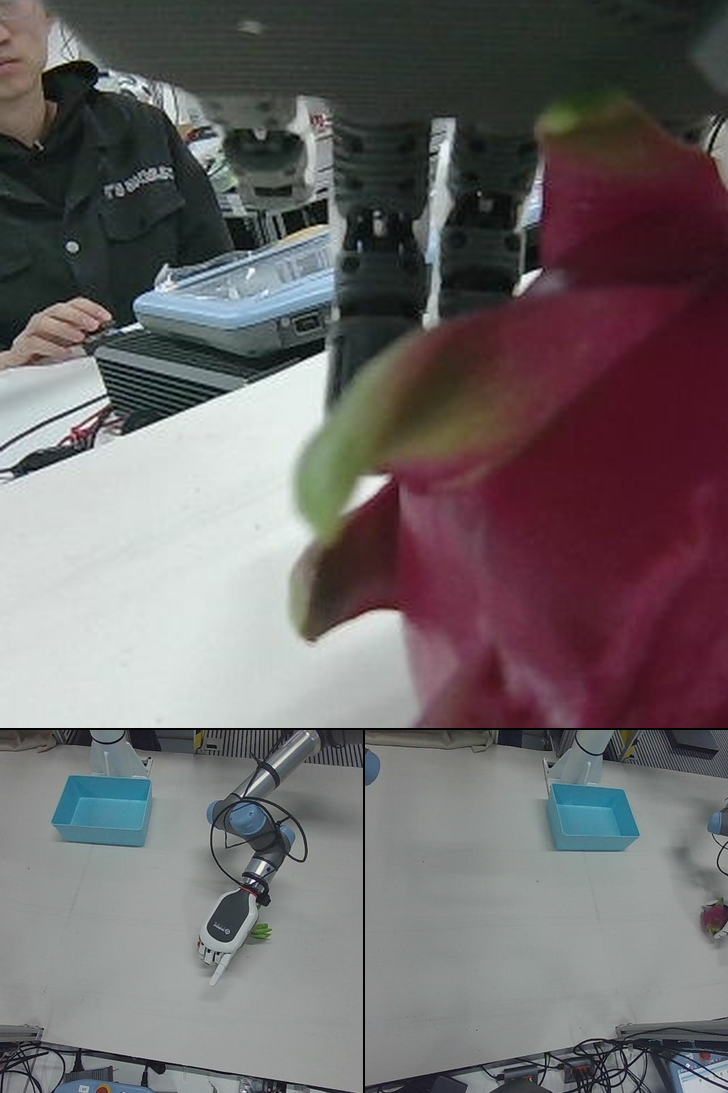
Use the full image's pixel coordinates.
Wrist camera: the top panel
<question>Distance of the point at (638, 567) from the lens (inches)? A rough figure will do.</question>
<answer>4 in</answer>
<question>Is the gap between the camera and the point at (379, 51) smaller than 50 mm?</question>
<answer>nope</answer>
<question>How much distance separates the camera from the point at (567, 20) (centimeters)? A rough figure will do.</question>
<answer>8 cm</answer>
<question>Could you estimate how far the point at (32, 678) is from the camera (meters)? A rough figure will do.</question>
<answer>0.28 m</answer>
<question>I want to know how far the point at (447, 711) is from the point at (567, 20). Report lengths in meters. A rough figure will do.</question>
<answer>0.07 m</answer>
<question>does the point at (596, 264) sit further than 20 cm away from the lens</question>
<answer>nope</answer>
